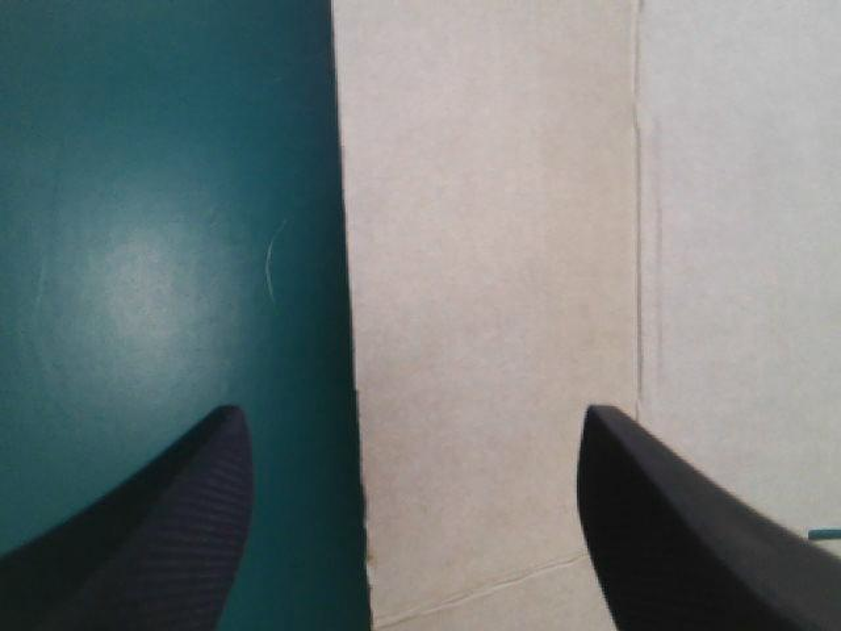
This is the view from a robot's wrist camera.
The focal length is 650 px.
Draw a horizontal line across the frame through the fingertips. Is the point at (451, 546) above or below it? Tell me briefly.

The point at (451, 546) appears below the fingertips in the frame.

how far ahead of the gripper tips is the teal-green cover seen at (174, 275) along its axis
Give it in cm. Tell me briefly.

Around 10.8 cm to go.

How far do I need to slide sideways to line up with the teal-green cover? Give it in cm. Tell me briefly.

Maybe 8.2 cm to the left.

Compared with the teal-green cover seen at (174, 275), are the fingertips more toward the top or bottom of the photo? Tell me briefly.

The fingertips are nearer the bottom of the photo than the teal-green cover seen at (174, 275).

